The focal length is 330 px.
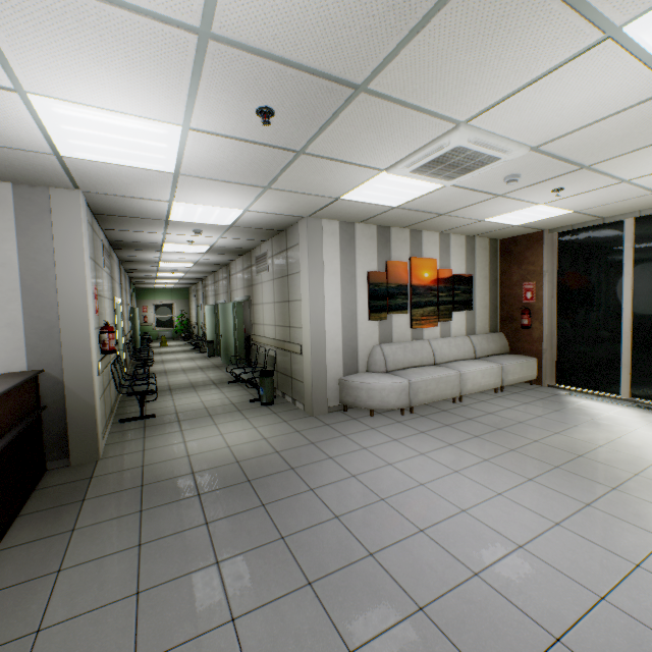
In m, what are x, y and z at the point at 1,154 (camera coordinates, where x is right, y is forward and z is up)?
(-2.94, 2.95, 1.56)

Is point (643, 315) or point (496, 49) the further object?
point (643, 315)

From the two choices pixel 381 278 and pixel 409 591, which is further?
pixel 381 278

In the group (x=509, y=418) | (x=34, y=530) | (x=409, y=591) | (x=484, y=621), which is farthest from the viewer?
(x=509, y=418)

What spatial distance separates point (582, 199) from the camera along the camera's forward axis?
477cm

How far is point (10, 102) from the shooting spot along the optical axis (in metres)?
2.24

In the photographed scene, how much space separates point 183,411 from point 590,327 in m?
7.90

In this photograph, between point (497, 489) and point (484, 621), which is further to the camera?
point (497, 489)

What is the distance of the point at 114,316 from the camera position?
7.03 m

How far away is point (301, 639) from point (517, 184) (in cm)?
491

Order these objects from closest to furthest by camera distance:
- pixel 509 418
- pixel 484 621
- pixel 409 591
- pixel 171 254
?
pixel 484 621
pixel 409 591
pixel 509 418
pixel 171 254

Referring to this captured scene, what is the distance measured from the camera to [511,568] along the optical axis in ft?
7.31

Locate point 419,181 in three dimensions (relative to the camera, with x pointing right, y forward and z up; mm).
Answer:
(1119, 3912, 1730)

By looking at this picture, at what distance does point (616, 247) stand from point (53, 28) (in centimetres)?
791

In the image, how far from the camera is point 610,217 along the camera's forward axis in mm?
5832

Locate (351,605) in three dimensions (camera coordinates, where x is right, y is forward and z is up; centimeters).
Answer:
(16, 199, -171)

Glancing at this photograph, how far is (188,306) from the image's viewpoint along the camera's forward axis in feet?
69.5

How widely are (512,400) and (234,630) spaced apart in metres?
5.74

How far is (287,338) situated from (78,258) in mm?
3462

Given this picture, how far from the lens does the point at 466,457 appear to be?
3848mm

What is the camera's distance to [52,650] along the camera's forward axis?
1.78 metres

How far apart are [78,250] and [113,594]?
3557 mm

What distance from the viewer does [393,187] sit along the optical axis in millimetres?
4090
